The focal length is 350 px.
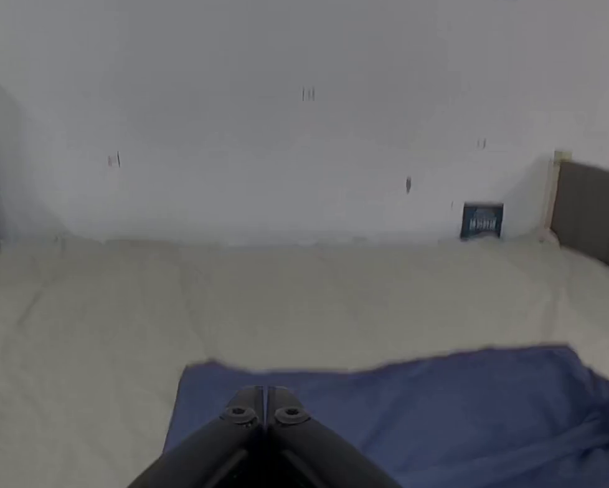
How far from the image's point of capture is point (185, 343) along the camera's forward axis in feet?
1.804

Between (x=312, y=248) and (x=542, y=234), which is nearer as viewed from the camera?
(x=312, y=248)

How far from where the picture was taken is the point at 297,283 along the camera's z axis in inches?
31.75

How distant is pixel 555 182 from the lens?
1.114m

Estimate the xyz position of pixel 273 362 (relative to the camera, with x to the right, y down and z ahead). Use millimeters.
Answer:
(-46, 183, 526)

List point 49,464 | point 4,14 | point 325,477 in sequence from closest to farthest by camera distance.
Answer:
point 325,477 → point 49,464 → point 4,14

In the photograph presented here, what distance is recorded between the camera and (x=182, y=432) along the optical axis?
0.376 meters

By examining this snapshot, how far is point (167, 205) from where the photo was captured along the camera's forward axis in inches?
43.87

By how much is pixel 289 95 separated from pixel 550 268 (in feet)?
3.076

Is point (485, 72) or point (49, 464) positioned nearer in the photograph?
point (49, 464)

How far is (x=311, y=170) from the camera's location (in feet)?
3.657

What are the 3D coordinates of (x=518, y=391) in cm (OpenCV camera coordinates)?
(31.7, 21.5, 43.6)

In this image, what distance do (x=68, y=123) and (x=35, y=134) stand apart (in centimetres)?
16.0

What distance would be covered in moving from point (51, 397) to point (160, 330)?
229 millimetres

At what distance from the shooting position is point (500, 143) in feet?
3.707

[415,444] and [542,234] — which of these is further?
[542,234]

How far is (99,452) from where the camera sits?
32.6 cm

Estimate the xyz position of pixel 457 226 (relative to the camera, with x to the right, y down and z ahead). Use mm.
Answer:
(558, -60, 1216)

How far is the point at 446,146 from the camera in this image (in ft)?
3.686

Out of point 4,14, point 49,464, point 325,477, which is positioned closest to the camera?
point 325,477

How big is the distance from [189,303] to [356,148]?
2.364ft

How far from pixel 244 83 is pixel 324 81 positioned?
250mm

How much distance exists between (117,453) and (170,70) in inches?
41.19
